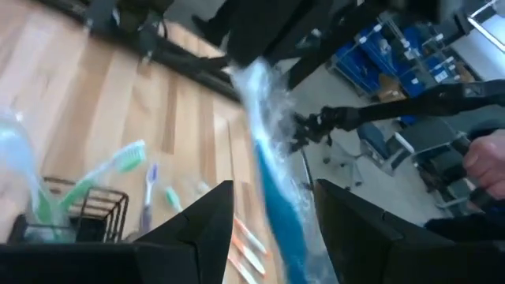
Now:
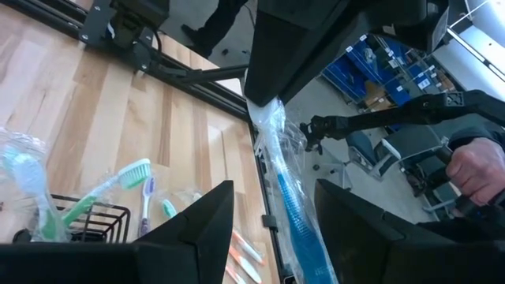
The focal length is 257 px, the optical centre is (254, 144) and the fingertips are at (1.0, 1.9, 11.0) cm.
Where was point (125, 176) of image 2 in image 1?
[120, 158]
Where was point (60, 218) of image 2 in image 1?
[56, 201]
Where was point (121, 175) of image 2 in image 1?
[116, 157]
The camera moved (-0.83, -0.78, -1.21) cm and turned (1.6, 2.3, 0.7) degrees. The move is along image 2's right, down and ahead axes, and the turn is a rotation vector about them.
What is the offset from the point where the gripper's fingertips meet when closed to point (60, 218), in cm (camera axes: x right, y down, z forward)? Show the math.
In image 1: (56, 201)
Lens distortion: small
With the camera's turn undone = (56, 201) rotated by (-1.6, -2.3, -0.7) degrees = (38, 213)
Shift in x = 38 − 60 = -22 px
Pixels from centre = 38 − 254 = -216 px
Depth = (focal length × move right − pixels from centre × move ahead) / shift = (257 × (-0.83) − (-216) × (-1.21)) / (-22) = (-213.31 − 261.36) / (-22) = -474.67 / (-22) = 21.6 cm
Right of the camera ≈ -16.6 cm
Down from the camera ≈ 6.3 cm
Offset = (right, down, depth) − fingertips = (-16.6, 6.3, 21.6) − (1.0, 1.9, 11.0) = (-17.6, 4.4, 10.6) cm
Between the fingers? no
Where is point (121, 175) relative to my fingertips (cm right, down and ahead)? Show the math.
In image 1: (116, 157)
Lens distortion: small
With the camera's turn undone = (116, 157) rotated by (-1.6, -2.3, -0.7) degrees = (102, 166)
Shift in x = 102 − 121 = -19 px
Pixels from centre = 102 − 254 = -152 px
Depth = (focal length × move right − pixels from centre × move ahead) / shift = (257 × (-0.83) − (-152) × (-1.21)) / (-19) = (-213.31 − 183.92) / (-19) = -397.23 / (-19) = 20.9 cm
Right of the camera = (x − centre x) × depth / focal length = (121 − 254) × 20.9 / 257 = -10.8 cm
Down from the camera = (y − centre y) × depth / focal length = (175 − 144) × 20.9 / 257 = 2.5 cm
Offset = (right, down, depth) − fingertips = (-10.8, 2.5, 20.9) − (1.0, 1.9, 11.0) = (-11.8, 0.6, 9.9) cm
Between the fingers? no
